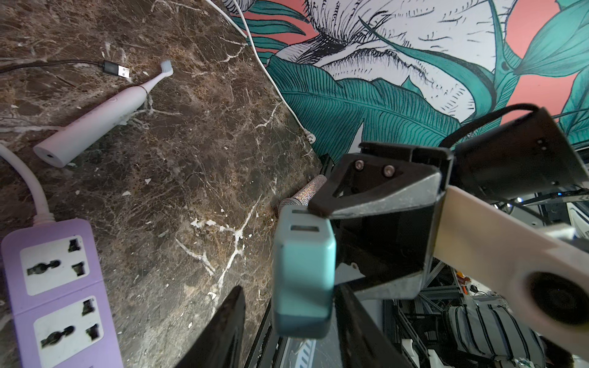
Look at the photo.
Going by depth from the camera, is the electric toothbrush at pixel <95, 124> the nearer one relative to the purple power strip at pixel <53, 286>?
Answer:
No.
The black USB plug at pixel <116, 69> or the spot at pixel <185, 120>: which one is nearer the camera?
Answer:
The black USB plug at pixel <116, 69>.
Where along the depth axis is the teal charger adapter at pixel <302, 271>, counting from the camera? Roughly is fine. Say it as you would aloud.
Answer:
Eight centimetres.
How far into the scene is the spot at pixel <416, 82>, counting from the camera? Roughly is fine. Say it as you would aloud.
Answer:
Fifty-eight centimetres.
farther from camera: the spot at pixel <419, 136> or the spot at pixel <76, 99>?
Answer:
The spot at pixel <419, 136>.
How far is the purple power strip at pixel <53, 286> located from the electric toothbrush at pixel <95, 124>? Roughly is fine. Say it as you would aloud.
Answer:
Fifteen centimetres.
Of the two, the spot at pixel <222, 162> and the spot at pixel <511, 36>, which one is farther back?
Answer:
The spot at pixel <511, 36>.
